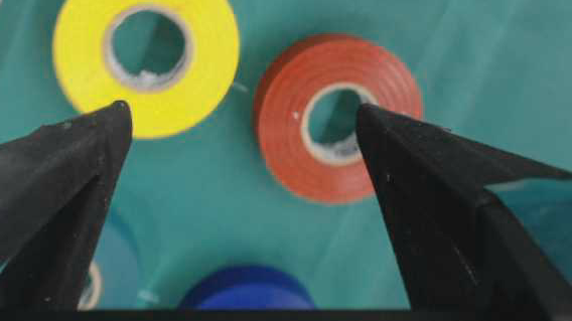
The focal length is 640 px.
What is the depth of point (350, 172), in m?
0.289
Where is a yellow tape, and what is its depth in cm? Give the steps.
Pixel: (167, 104)
Endpoints: (64, 5), (231, 84)
Span in pixels = √((231 − 64)² + (84 − 5)²) = 185 px
Physical span ≈ 7.5 cm
Distance = focal length × physical span ÷ span in pixels = 640 × 7.5 ÷ 185 = 25.9 cm
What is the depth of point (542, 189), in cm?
9.9
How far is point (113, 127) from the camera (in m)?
0.148
